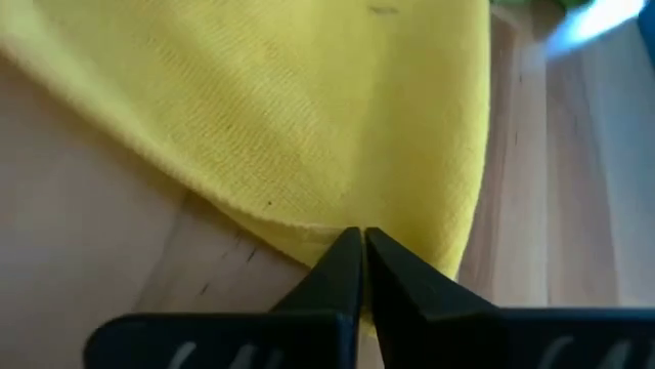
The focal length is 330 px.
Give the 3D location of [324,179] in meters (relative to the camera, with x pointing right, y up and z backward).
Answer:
(-0.002, 0.002, -0.111)

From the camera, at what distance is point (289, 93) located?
0.119 metres

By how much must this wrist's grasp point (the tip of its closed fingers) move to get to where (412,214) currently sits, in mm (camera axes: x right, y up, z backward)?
(16, 9, -2)

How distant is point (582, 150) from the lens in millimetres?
168

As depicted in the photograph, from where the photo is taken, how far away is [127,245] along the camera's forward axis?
8.4 centimetres

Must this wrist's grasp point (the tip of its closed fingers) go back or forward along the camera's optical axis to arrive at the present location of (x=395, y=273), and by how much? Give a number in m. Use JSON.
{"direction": "back", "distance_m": 0.036}

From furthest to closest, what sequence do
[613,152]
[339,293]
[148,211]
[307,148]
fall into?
[613,152] > [307,148] > [148,211] > [339,293]

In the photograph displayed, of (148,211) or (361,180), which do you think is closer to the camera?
(148,211)

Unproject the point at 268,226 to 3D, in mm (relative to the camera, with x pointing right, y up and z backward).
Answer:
(-19, -12, -100)

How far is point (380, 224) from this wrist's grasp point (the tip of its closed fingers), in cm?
0.8

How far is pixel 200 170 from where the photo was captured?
0.099 metres

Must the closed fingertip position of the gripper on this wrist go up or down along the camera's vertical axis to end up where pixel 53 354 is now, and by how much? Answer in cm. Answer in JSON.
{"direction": "down", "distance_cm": 1.9}

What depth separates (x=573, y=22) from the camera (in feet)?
0.688

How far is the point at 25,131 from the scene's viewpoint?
0.084 m

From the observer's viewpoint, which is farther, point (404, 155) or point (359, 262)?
point (404, 155)

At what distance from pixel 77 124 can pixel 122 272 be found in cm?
4.3

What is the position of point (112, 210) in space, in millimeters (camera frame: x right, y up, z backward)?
(-57, -6, -85)

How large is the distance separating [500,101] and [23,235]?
180 millimetres

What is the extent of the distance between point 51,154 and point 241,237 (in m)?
0.052

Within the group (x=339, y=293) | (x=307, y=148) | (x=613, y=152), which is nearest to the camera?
(x=339, y=293)

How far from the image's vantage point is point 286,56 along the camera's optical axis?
12.4 centimetres

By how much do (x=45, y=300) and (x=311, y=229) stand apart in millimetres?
67

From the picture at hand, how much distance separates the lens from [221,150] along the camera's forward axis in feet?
0.341

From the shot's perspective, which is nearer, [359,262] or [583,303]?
[359,262]

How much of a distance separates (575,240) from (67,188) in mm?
186

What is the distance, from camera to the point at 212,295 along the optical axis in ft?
0.288
